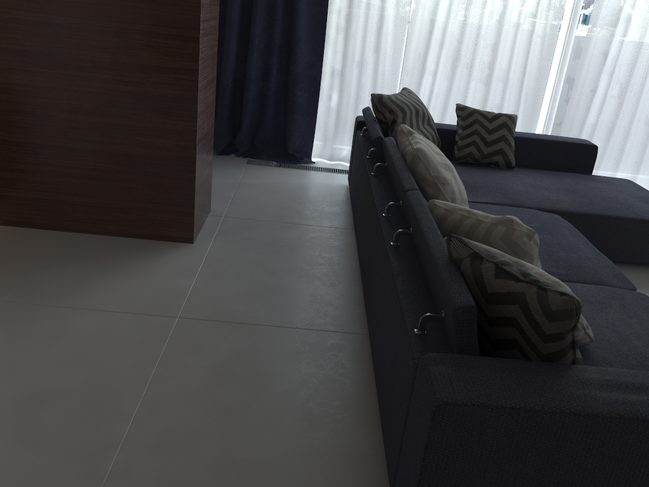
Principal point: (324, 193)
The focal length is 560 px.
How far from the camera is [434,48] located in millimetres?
4186

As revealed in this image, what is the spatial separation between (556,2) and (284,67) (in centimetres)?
203

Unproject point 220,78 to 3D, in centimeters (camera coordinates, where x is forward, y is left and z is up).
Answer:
(413, 76, 84)

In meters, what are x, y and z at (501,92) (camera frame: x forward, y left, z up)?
(4.26, -1.34, 0.77)

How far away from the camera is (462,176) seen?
3259 millimetres

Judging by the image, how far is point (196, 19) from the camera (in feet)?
8.05

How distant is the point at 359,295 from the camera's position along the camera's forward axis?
98.8 inches

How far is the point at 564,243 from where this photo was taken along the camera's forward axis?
2501 mm

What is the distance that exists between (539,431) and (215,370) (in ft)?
3.68

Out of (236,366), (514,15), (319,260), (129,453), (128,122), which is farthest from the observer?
(514,15)

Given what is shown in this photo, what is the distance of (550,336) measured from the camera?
1.27m

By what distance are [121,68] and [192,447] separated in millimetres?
1678

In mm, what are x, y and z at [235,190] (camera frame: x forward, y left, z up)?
(3618, 576, 19)

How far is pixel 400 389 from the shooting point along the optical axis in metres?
1.47

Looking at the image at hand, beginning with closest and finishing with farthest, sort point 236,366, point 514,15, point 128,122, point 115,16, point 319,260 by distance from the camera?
point 236,366 → point 115,16 → point 128,122 → point 319,260 → point 514,15

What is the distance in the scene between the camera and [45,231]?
277 centimetres

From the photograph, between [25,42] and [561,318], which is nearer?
[561,318]

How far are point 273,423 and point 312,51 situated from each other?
9.72 feet

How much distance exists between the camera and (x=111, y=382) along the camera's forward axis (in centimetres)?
181

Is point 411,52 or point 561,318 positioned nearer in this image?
point 561,318

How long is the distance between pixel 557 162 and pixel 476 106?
81cm

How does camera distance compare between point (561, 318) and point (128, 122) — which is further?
point (128, 122)

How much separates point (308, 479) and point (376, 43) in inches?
127
